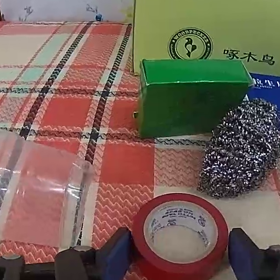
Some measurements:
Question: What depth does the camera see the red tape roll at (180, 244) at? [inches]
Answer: 6 inches

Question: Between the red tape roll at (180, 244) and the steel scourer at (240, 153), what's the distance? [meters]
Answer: 0.06 meters

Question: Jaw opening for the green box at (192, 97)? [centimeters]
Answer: 6 centimeters

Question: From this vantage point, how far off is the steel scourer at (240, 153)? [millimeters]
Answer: 180 millimeters

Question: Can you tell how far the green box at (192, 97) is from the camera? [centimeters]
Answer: 19 centimeters

